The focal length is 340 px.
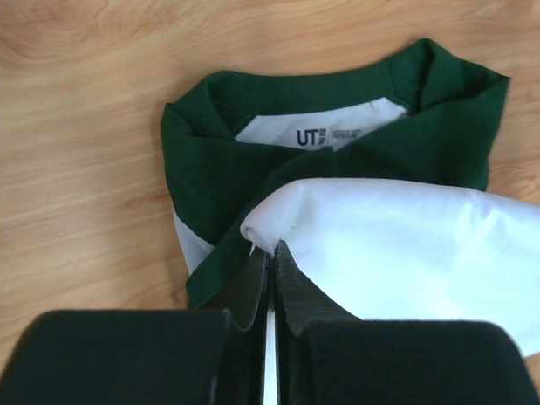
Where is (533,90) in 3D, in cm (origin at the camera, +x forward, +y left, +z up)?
(29.1, -23.0, 9.8)

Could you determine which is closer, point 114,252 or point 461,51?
point 114,252

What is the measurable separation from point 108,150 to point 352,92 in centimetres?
15.8

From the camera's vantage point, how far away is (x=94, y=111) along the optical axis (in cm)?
18.2

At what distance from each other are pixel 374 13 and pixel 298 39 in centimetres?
5.8

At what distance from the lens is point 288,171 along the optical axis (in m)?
0.201

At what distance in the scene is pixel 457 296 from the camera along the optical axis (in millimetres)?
207

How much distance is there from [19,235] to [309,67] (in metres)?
0.194

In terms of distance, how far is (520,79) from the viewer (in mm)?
283

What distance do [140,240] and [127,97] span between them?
8.4cm

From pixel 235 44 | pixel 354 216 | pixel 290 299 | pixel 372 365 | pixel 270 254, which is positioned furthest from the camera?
pixel 235 44

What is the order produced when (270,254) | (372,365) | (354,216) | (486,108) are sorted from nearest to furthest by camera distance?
(372,365) < (270,254) < (354,216) < (486,108)

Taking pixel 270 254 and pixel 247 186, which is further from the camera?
pixel 247 186

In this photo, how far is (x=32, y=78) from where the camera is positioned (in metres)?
0.169

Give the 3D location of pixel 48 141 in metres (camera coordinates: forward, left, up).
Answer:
(0.178, 0.116, 0.032)

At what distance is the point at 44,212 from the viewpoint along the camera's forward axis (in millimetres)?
186

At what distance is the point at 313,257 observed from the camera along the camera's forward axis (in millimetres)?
165

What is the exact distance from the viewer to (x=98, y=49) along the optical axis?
0.175 m

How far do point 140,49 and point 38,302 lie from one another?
155 mm

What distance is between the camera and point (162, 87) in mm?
190

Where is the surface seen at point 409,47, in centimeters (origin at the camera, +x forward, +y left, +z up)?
(23.4, -9.7, 10.8)

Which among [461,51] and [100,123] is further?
[461,51]

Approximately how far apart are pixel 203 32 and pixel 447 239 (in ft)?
0.590
